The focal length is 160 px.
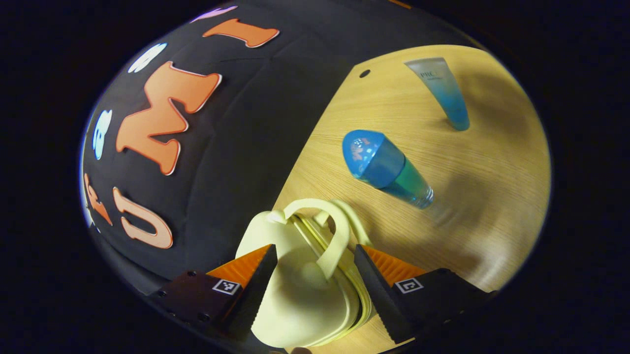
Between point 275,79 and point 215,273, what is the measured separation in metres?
0.562

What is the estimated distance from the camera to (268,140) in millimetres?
511

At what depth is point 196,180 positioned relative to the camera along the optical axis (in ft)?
1.366

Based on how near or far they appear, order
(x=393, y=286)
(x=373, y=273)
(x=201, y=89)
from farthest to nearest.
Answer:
(x=201, y=89)
(x=373, y=273)
(x=393, y=286)

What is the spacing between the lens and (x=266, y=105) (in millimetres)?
461

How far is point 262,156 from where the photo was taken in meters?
0.522

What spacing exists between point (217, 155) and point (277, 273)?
1.484ft

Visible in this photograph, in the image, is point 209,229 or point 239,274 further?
point 209,229

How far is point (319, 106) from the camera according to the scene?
0.553 m

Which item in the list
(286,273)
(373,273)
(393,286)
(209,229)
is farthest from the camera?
(209,229)

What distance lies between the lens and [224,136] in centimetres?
42.4

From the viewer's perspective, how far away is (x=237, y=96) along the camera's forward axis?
394 mm

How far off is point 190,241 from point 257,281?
0.639 metres

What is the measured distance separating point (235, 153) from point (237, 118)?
131mm

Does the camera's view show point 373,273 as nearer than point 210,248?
Yes

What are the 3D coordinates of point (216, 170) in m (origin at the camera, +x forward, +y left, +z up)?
(0.450, 0.324, 0.034)

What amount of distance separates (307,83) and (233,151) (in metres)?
0.375

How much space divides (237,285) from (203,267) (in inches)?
31.51

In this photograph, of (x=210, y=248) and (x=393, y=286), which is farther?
(x=210, y=248)

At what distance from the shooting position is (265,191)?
583mm

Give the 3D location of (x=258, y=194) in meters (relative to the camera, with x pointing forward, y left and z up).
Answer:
(0.571, 0.213, -0.063)

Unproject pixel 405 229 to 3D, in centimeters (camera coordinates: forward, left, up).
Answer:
(19.4, -13.5, -8.3)

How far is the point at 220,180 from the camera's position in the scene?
469 millimetres
